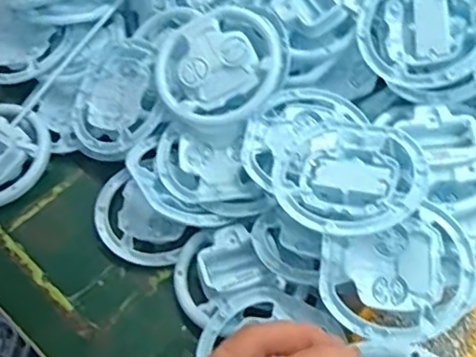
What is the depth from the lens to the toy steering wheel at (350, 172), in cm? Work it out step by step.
Edges: (273, 179), (428, 179)
True span across the line of sight ≈ 11.0 cm
Apparent span = 428 − 273 = 155 px
Focal length ≈ 600 px
Depth = focal length × true span / apparent span = 600 × 11.0 / 155 = 42.6 cm
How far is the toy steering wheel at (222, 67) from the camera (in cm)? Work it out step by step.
Edges: (155, 66), (288, 66)
True span across the line of sight ≈ 11.1 cm
Apparent span = 288 − 155 = 133 px
Depth = focal length × true span / apparent span = 600 × 11.1 / 133 = 50.1 cm
